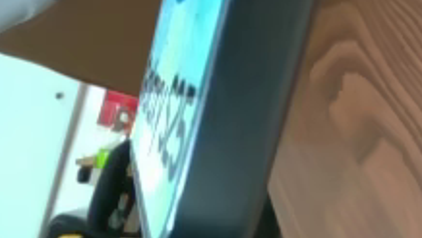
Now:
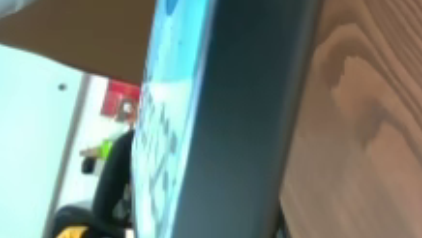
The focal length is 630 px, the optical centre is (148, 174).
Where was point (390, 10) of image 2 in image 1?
[388, 28]
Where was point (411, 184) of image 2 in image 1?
[408, 202]
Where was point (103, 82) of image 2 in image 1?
[100, 92]
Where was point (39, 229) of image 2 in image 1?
out of view
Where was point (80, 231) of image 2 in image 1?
out of view
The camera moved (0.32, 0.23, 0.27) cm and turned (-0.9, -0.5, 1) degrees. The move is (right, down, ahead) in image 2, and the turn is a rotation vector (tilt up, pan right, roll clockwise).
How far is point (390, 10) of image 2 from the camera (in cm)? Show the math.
In image 1: (388, 28)
Lens distortion: small
Corrected for the turn = (388, 28) rotated by (0.9, 0.5, -1) degrees = (393, 13)
Shift in x = 393 - 390 = 3 px, too small to triangulate
Estimated depth: about 57.6 cm
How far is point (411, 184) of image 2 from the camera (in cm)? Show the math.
In image 1: (408, 202)
Lens distortion: small
Corrected for the turn = (408, 202) rotated by (0.9, 0.5, -1) degrees = (415, 188)
Shift in x = 415 - 411 = 4 px, too small to triangulate
Estimated depth: about 47.4 cm
